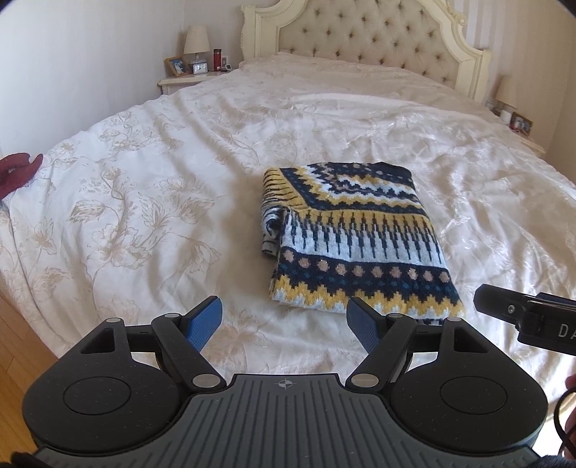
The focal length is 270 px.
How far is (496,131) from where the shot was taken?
0.934 metres

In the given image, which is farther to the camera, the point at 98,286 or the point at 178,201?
the point at 178,201

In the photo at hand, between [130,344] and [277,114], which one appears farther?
[277,114]

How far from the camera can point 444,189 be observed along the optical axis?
443 mm

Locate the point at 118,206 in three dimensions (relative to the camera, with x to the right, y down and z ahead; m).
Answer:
(-0.235, -0.048, 0.326)

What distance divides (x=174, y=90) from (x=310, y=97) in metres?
1.349

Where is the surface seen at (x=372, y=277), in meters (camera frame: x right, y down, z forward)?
(0.082, 0.034, 0.239)

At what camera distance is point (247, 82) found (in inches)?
38.68

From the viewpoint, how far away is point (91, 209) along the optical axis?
306 mm

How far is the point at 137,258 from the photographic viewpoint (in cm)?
28.4

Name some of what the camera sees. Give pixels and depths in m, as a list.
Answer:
- bed (162, 179): 0.407 m
- folded patterned sweater (351, 237): 0.270 m

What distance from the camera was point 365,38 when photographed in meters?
1.400

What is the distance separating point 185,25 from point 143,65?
0.594m

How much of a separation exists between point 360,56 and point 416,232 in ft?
5.925

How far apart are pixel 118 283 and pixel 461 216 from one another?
49.9 cm

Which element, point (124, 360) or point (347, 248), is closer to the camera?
point (124, 360)

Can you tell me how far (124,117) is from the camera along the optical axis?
0.551 m

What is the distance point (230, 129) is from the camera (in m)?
0.552
